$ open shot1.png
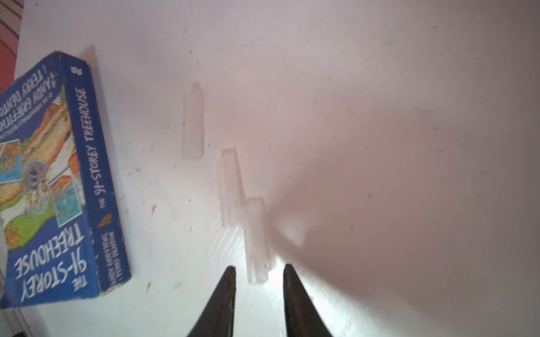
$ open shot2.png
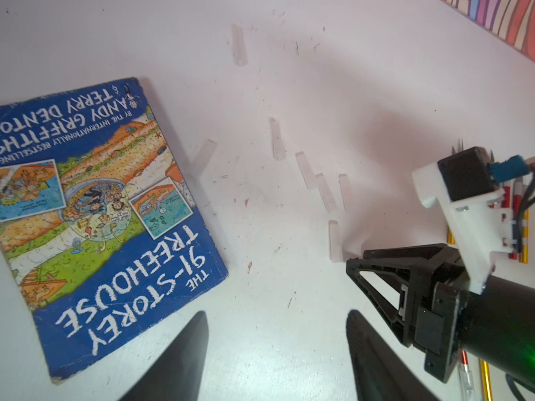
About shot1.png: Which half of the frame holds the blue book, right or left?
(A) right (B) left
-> B
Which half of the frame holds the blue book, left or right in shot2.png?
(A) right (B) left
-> B
